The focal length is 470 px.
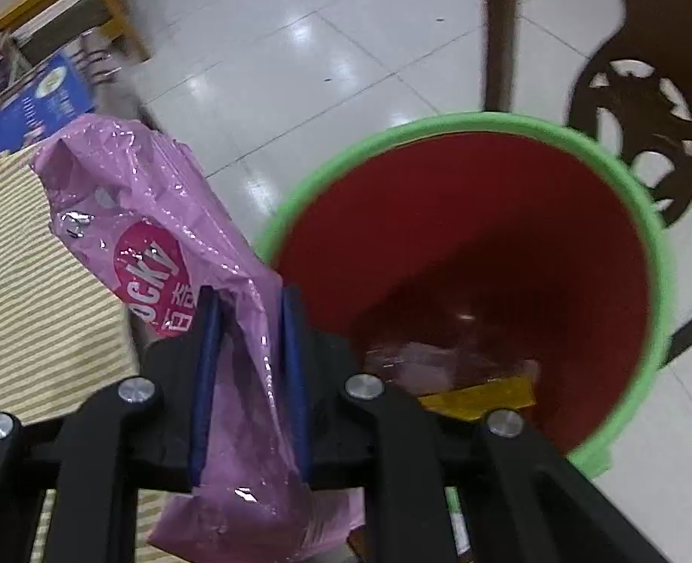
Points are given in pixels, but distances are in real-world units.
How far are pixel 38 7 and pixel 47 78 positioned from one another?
1523 millimetres

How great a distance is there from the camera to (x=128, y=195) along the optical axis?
0.113 metres

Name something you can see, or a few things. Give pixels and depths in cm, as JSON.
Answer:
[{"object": "pink snack wrapper", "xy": [163, 238], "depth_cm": 11.9}]

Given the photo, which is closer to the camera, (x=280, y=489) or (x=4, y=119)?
(x=280, y=489)

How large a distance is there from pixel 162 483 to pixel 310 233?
23.3 cm

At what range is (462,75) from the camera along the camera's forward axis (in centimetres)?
136.9

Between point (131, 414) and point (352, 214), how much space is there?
0.856 feet

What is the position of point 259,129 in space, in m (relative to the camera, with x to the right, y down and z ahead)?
(-0.280, -0.498, 1.454)

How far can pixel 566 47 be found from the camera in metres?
1.330

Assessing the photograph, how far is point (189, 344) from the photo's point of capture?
9.2 cm

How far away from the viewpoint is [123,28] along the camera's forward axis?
1670 mm

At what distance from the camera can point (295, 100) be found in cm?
147.8

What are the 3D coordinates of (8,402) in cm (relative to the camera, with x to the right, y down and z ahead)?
(-27.1, 11.9, 30.9)

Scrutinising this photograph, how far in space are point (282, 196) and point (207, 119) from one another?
0.513m

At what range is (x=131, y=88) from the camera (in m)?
0.526

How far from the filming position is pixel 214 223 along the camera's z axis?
0.358 feet

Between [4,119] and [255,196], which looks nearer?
[4,119]

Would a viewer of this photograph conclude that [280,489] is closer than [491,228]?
Yes
